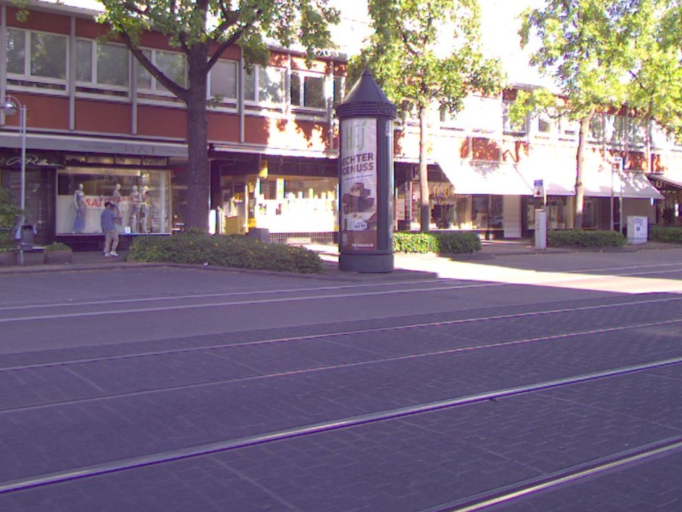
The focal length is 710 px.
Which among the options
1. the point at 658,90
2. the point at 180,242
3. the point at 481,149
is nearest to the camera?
the point at 180,242

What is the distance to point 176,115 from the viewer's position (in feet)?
84.1

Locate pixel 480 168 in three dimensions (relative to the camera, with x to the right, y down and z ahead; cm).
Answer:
(691, -422, 3631)

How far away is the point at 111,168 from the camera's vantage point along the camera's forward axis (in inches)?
1063

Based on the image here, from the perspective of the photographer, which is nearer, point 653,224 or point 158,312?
point 158,312

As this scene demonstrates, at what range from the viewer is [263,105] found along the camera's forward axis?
92.6ft

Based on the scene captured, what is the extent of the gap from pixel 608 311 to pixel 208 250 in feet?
38.2

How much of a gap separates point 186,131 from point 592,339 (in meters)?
20.2

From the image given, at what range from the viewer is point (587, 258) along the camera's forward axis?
2541 cm

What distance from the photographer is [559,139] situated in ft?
133

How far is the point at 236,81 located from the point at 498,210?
20.2 m

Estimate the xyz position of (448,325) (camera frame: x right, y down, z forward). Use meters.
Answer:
(1.33, 0.82, 9.19)

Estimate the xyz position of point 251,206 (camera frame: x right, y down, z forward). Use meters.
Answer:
(-3.92, -2.06, 30.83)

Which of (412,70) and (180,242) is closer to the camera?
(180,242)

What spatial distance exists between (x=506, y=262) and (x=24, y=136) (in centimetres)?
1599

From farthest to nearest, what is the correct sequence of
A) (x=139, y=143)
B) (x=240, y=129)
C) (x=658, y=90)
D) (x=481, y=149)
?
(x=658, y=90), (x=481, y=149), (x=240, y=129), (x=139, y=143)

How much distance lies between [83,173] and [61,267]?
14.6 m

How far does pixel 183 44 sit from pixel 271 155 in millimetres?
10014

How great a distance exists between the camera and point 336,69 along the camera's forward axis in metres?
30.6

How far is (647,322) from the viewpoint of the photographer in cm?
980

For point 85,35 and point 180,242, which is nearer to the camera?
point 180,242

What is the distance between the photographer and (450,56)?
27767 millimetres

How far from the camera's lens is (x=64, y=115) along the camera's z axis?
22.9 metres
